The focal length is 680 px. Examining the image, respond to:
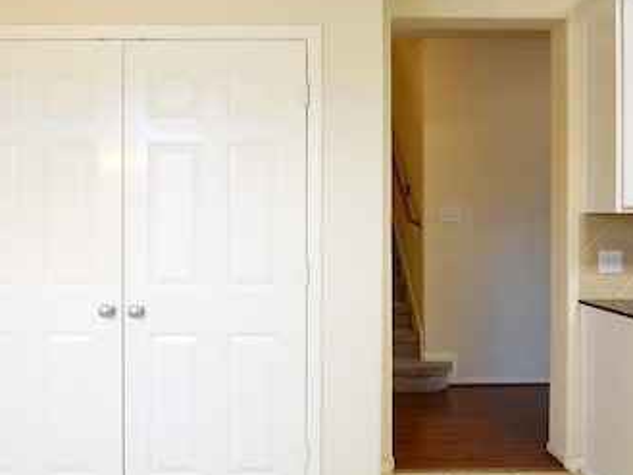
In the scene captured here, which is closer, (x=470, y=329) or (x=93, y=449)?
(x=93, y=449)

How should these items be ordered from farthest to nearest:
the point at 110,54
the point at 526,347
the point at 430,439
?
the point at 526,347 → the point at 430,439 → the point at 110,54

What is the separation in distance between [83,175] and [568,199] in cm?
247

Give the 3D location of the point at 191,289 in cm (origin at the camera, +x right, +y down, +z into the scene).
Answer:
(-52, 22, 285)

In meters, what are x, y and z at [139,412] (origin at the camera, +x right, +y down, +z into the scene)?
(-0.74, 0.73, 2.85)

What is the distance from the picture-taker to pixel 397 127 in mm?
7044

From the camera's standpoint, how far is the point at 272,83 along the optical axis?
2.83m

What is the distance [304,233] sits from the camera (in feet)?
9.32

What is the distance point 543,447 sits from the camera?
13.2ft

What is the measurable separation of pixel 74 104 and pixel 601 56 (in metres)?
2.51

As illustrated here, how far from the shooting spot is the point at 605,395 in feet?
11.1

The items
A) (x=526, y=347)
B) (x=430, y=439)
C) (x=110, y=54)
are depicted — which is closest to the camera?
(x=110, y=54)

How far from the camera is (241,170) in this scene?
284cm

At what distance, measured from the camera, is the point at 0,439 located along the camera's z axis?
2.85m

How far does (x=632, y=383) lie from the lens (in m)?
3.11

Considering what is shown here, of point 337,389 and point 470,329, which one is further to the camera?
point 470,329

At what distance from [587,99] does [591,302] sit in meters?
1.07

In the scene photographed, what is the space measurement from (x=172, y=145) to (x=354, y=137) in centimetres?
77

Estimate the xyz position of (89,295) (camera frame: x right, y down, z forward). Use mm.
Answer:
(-951, 241, 2846)

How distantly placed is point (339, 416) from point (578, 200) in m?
1.79

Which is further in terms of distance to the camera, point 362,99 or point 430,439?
point 430,439

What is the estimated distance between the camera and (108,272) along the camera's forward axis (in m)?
2.84

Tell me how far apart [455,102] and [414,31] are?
6.24ft
